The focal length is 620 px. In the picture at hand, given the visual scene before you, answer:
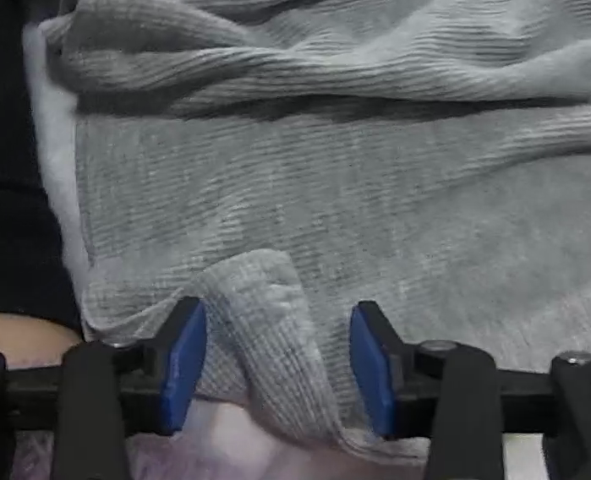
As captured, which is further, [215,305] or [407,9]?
[407,9]

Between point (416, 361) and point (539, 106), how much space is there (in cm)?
12.7

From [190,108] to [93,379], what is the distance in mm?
123

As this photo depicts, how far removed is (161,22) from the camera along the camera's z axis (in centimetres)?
17.8

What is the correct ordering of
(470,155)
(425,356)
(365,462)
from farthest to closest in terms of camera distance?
(470,155), (365,462), (425,356)

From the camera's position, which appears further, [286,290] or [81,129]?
[81,129]

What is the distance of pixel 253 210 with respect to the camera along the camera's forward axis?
18.3 cm

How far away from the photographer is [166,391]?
9.2 centimetres

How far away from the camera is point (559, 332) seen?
0.582 feet

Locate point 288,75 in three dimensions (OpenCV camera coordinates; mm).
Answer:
(-2, -48, 184)

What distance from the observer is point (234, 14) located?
199 mm

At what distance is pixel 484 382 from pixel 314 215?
102 millimetres

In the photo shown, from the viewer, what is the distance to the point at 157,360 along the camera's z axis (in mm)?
97

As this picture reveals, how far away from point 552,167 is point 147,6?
13.5cm

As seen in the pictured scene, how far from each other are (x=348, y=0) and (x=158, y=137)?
78mm

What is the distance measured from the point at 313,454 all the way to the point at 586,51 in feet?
0.51

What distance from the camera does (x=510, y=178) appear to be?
189mm

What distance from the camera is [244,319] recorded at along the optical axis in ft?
0.54

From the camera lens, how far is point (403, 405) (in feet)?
0.30

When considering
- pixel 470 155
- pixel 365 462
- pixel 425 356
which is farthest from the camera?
pixel 470 155

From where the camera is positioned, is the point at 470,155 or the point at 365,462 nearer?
the point at 365,462

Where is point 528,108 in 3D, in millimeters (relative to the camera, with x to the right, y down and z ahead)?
(76, -41, 193)

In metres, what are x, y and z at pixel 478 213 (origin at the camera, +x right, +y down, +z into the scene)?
(0.055, -0.007, 0.185)
